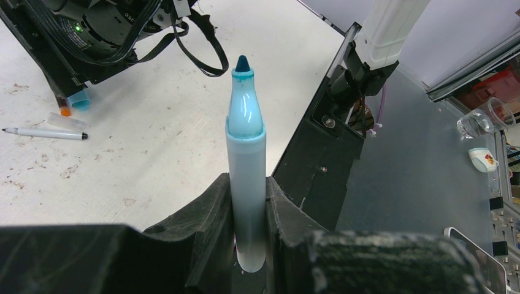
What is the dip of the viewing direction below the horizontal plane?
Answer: ~55°
